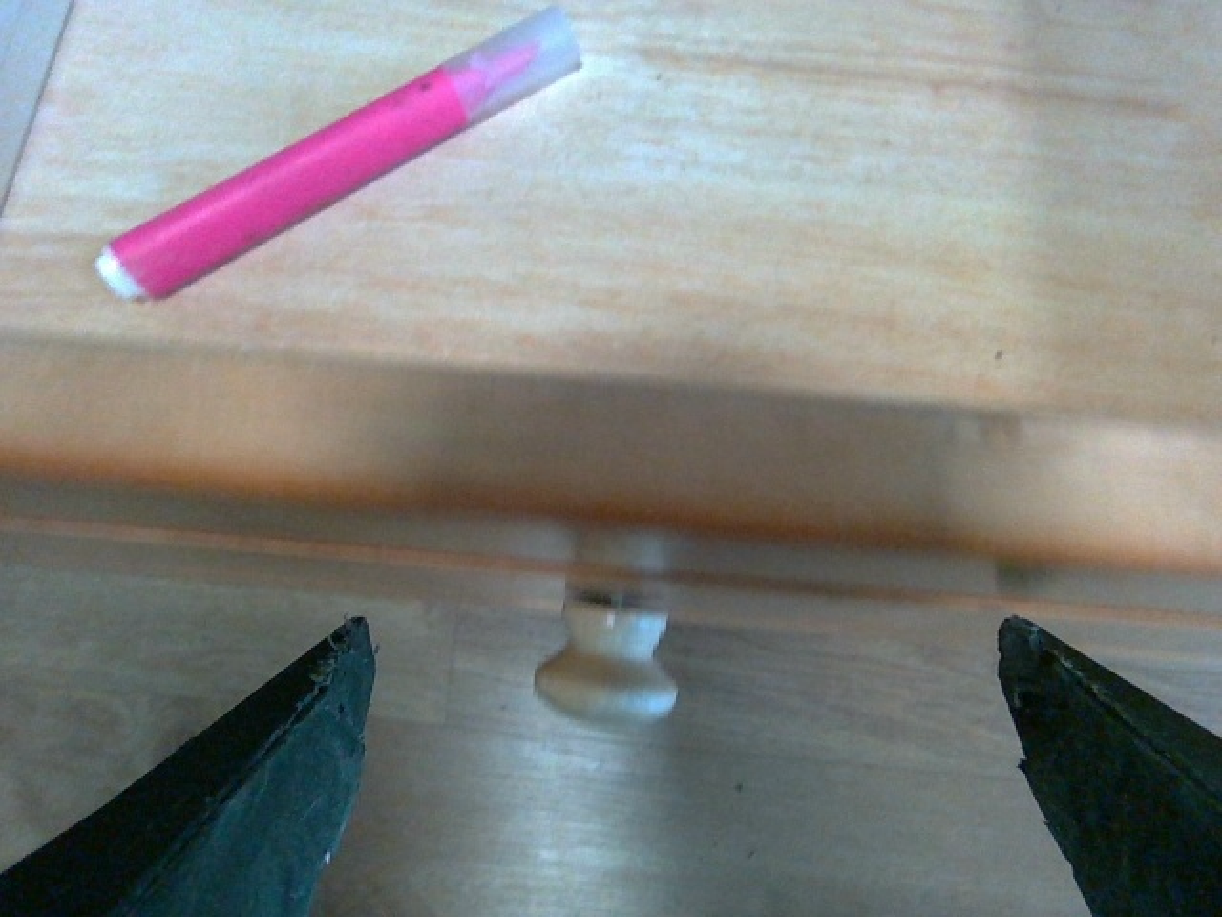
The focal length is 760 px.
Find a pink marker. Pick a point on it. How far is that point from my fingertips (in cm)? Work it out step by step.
Where the fingertips would meet: pixel (672, 638), depth ≈ 10.0 cm
Pink marker: pixel (335, 155), depth ≈ 17.9 cm
Ahead = object depth - fingertip depth = 17.9 - 10.0 = 7.9 cm
Right of the fingertips ≈ -7.3 cm
Down from the fingertips ≈ -9.6 cm
Total distance = √(ahead² + right² + down²) = √(7.9² + (-7.3)² + (-9.6)²) = 14.4 cm
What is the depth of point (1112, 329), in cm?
17.8
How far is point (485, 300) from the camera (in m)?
0.179
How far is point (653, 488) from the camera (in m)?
0.067
